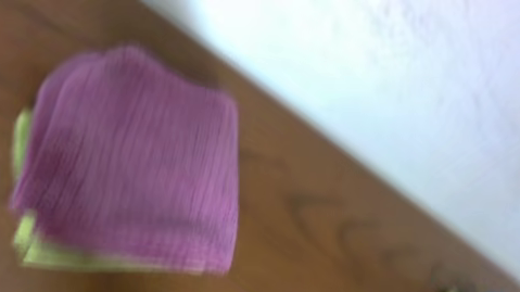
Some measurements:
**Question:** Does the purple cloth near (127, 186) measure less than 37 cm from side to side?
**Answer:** yes

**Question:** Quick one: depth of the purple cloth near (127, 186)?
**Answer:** 23.2 cm

